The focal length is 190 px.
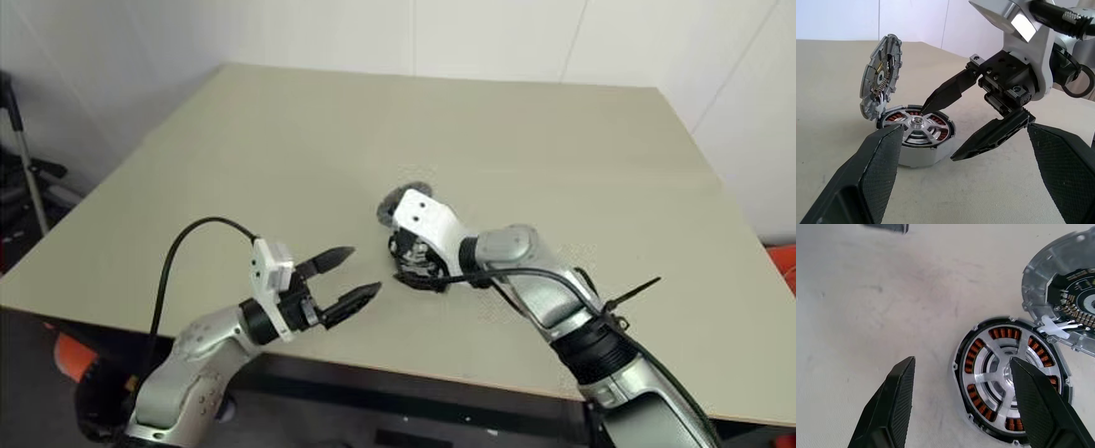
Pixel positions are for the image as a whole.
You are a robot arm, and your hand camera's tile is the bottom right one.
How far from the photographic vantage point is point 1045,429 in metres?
0.067

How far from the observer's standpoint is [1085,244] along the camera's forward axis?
8.7cm

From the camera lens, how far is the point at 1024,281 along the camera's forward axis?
0.120 m

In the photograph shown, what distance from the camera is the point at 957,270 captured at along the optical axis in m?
0.189

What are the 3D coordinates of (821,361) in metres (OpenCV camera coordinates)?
(-0.092, 0.020, 0.139)

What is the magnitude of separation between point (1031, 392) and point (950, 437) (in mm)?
81

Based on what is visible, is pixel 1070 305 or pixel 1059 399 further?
pixel 1070 305

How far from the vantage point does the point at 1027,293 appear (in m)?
0.126

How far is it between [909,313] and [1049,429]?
13.0cm

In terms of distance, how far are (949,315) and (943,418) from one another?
0.087 metres

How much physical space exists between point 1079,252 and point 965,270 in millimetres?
113

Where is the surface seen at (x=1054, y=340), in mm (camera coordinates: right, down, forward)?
(84, 4, 137)

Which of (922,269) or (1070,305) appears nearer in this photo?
(1070,305)

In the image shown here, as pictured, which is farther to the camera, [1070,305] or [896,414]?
[1070,305]

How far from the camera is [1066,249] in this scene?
0.093m

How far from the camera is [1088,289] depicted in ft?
0.328

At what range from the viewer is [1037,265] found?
0.107 metres

